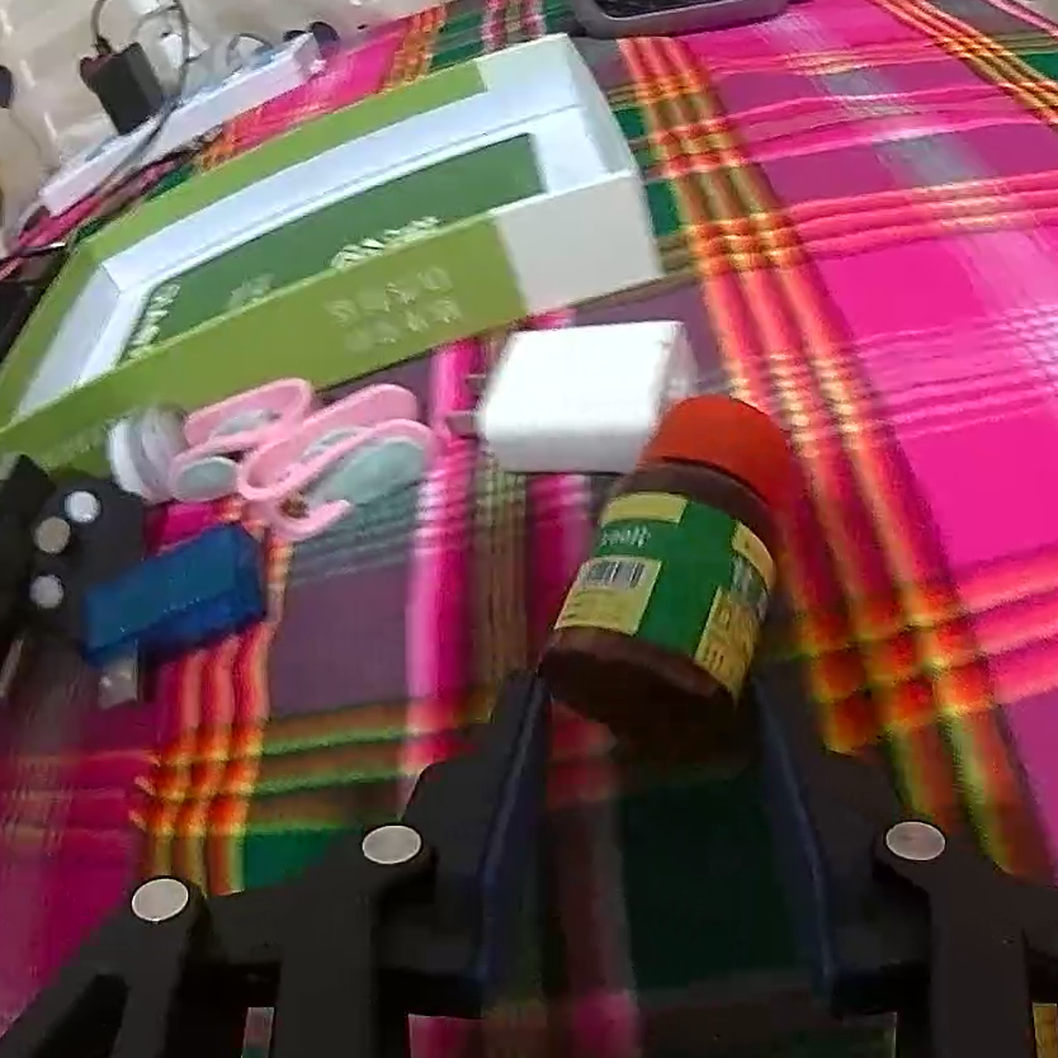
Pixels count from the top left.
Which way should the red lid slide to get closer to the centre of the photo, left or right? -> Left.
Comparing closeness to the camera, which of these claims is accurate: the brown pill bottle at (659, 623) is nearer or the white charger is nearer? -> The brown pill bottle is nearer.
If you spun the picture half a turn, which of the brown pill bottle at (659, 623) or the white charger would sit higher in the frame? -> The brown pill bottle.
If you push the red lid toward the centre of the photo, on which side of it are you, right or left? -> Right.
